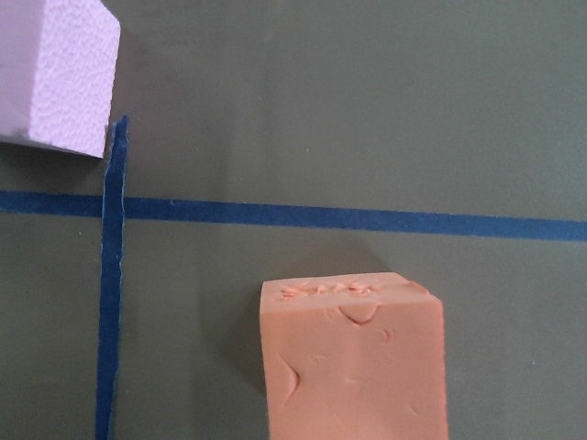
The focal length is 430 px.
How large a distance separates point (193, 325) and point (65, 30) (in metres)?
0.130

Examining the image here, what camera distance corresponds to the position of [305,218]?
0.200 meters

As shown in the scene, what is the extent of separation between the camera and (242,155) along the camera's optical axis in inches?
7.76

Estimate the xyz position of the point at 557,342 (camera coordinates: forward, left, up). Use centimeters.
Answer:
(21.0, -13.0, -5.9)

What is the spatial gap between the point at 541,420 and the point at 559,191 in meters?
0.114

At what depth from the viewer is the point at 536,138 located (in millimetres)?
205

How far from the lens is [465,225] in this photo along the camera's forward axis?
20.5cm

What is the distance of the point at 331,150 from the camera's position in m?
0.199

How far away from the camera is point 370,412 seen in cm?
14.3

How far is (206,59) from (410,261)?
13.4 cm

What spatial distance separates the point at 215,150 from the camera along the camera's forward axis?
0.644 feet

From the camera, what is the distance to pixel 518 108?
0.668 feet

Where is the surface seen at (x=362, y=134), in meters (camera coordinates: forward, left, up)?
(0.200, -0.032, 0.041)

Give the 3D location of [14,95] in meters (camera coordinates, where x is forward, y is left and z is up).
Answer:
(0.132, 0.087, 0.040)

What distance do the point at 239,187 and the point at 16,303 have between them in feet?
0.375

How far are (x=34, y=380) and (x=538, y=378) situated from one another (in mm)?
241

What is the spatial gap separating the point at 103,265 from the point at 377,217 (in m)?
0.129

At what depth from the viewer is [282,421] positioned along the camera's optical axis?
0.142m
